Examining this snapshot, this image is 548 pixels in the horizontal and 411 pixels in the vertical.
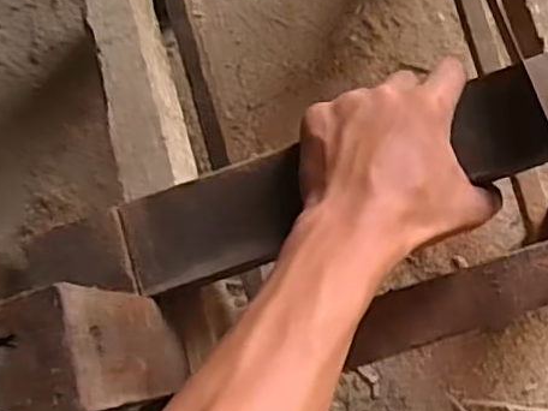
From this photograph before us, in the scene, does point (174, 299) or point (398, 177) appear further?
point (174, 299)

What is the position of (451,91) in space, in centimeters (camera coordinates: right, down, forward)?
(10.0, -6.4, 38.7)

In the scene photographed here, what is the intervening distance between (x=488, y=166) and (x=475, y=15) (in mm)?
262

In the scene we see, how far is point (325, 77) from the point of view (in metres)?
0.76

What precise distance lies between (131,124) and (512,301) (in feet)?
0.88

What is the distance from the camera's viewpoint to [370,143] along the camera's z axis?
1.225 ft

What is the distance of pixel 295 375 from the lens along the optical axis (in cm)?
28.7

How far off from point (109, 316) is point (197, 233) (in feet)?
0.28

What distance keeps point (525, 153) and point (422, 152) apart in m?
0.10

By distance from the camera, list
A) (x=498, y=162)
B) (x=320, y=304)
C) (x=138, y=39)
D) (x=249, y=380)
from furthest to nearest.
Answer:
(x=138, y=39), (x=498, y=162), (x=320, y=304), (x=249, y=380)

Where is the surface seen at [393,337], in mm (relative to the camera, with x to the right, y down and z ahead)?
(73, 80, 429)

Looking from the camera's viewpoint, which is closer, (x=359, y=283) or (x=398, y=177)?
(x=359, y=283)

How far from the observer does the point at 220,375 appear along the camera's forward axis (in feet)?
0.94

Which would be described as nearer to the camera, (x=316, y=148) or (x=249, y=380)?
(x=249, y=380)

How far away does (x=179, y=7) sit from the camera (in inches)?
28.40

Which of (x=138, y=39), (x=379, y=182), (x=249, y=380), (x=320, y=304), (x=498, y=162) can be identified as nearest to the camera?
(x=249, y=380)

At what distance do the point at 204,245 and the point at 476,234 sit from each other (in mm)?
359

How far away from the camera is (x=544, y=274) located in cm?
41.3

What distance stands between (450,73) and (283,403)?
212mm

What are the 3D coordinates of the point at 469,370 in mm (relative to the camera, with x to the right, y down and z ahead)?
(192, 162, 682)

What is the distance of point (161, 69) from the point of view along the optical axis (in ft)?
1.73

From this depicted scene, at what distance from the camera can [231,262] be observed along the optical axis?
43.4cm

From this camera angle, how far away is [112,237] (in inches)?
17.15
